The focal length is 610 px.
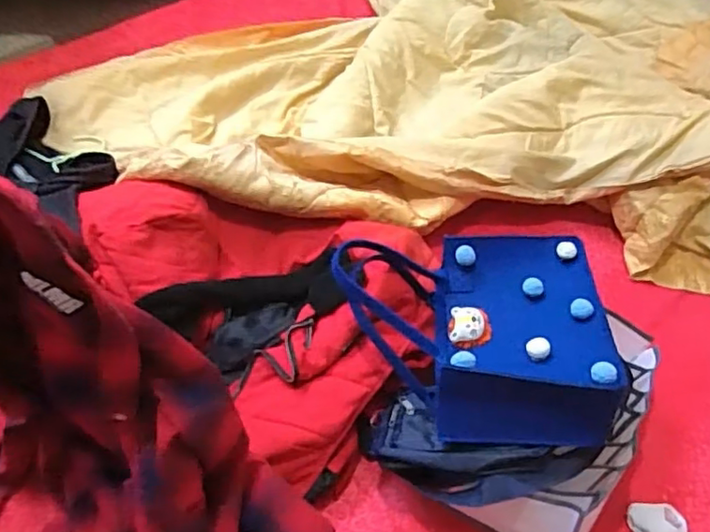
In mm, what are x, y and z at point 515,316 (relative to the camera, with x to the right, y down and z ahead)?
(216, 67, 793)

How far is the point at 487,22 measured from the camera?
1.343m

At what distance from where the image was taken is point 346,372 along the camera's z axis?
813mm

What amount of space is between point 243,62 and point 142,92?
204 millimetres

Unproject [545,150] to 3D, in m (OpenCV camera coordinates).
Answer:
(0.365, -0.220, 1.138)

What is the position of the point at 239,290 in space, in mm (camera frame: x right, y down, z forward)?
(-167, 38, 915)

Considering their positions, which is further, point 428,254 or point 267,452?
point 428,254

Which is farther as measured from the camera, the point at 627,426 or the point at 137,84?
the point at 137,84

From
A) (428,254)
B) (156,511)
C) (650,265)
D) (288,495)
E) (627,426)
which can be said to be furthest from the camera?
(650,265)

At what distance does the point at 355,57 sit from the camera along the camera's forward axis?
1.265m

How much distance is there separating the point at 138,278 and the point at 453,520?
0.542 m

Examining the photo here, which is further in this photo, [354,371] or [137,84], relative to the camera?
[137,84]

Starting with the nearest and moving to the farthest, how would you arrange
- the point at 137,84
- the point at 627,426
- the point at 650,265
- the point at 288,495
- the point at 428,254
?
1. the point at 288,495
2. the point at 627,426
3. the point at 428,254
4. the point at 650,265
5. the point at 137,84

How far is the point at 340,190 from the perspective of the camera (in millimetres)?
1015

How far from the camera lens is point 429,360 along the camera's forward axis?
0.832 meters

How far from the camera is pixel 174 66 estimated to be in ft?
4.032

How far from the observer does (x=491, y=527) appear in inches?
29.58

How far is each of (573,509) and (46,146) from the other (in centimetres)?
101.3

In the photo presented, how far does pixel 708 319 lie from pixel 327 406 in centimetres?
74.2

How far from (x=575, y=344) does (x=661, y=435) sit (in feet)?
1.118

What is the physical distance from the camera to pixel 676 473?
2.865 feet

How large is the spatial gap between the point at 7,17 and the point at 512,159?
1.117 meters

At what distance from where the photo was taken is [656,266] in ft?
3.675
